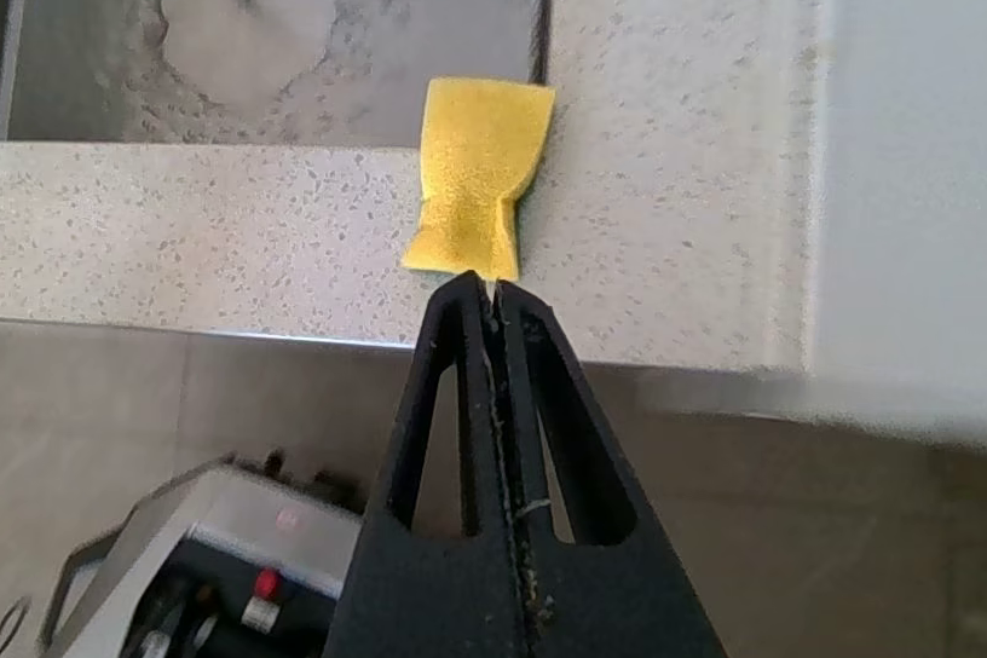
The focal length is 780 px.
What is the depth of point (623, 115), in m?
0.396
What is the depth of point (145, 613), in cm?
116.8
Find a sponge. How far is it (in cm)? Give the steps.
Pixel: (478, 177)
Edges: (419, 169), (532, 185)
Span in the image = √((532 - 419)² + (185 - 169)²) = 114 px
True span ≈ 5.7 cm
Depth = focal length × true span / span in the image = 780 × 5.7 / 114 = 39.0 cm
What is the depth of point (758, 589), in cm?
118.4
